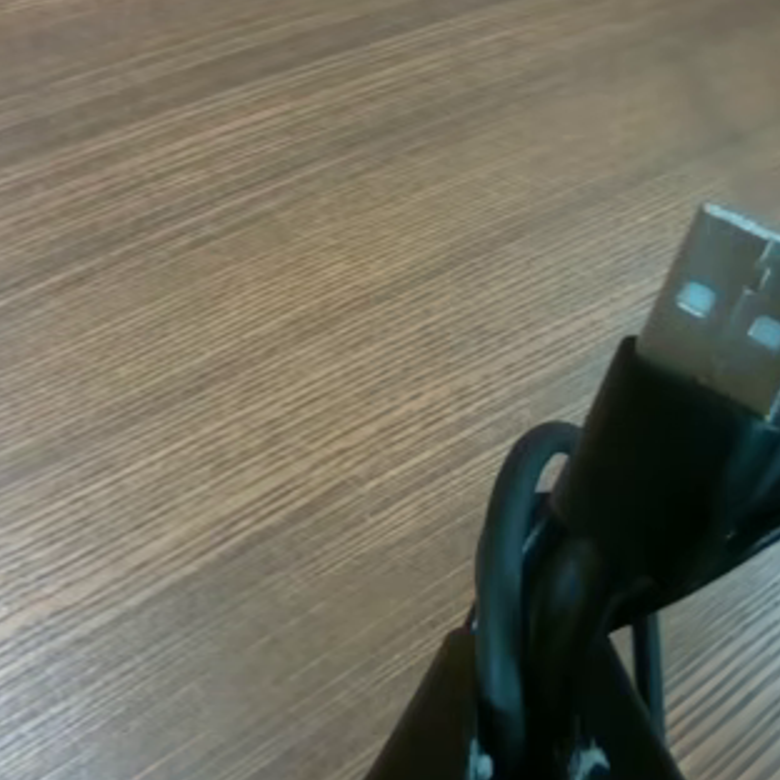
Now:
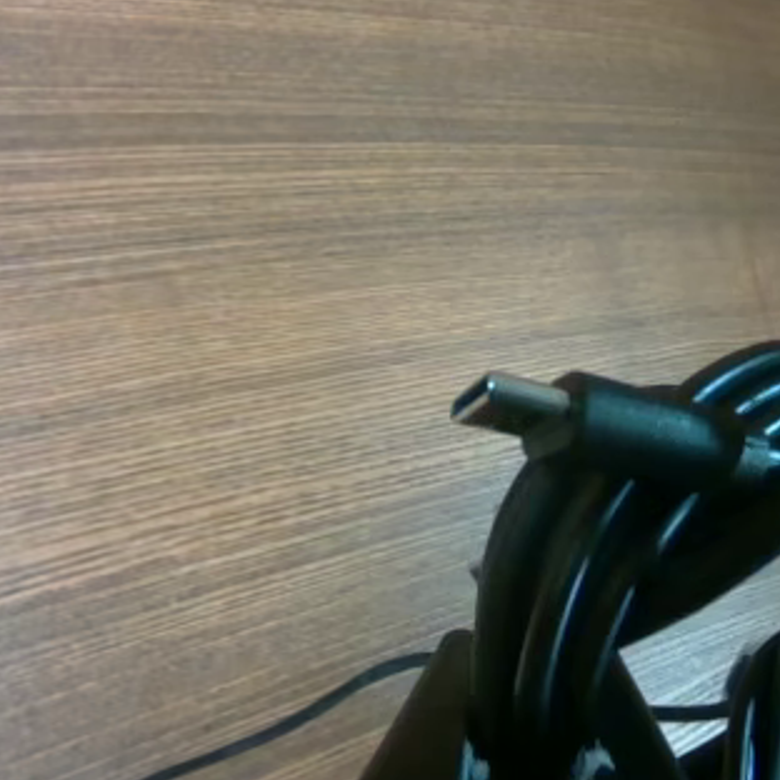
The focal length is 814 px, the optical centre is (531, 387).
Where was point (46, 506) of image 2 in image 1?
[230, 456]
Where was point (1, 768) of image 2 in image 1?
[266, 692]
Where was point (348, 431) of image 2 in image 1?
[482, 319]
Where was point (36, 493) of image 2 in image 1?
[217, 447]
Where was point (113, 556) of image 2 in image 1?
[303, 487]
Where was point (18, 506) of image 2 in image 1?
[206, 462]
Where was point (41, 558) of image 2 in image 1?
[240, 504]
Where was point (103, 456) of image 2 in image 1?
[265, 399]
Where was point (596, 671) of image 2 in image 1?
on the gripper
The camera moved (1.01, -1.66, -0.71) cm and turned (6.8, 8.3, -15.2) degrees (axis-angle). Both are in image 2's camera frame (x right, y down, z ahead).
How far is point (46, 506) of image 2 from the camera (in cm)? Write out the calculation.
Same point in image 1: (230, 456)
Lens distortion: small
Without the rotation = (230, 456) rotated by (-6.8, -8.3, 15.2) degrees = (62, 457)
Parallax in y = 457 - 506 = -49 px
Pixels from centre = 457 - 387 = 70 px
Depth = (focal length * move down - pixels from centre * move ahead) / parallax = (814 * (-1.66) - 70 * (-0.71)) / (-49) = (-1351.24 - (-49.7)) / (-49) = -1301.54 / (-49) = 26.6 cm
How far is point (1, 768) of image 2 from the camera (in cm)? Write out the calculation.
Same point in image 1: (266, 692)
Lens distortion: too large to triangulate
Depth ~ 23.7 cm
